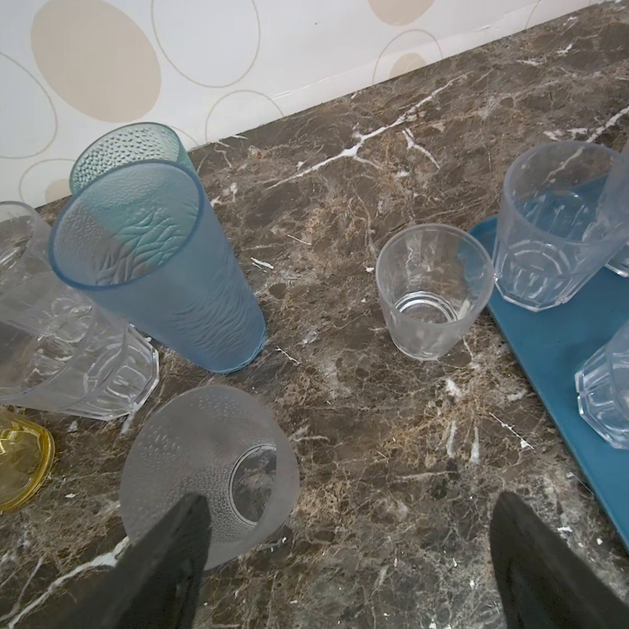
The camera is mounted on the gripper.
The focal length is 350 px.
**Question:** Loading items starting from the right side of the image, is the blue tumbler at <137, 247> loaded after or before the smaller tumbler at <426, 286>?
1: after 2: before
**Answer:** 1: after

**Question:** Splitting the image down the middle, would the right piece hold more or less of the smaller tumbler at <426, 286> than the left piece?
1: less 2: more
**Answer:** 2: more

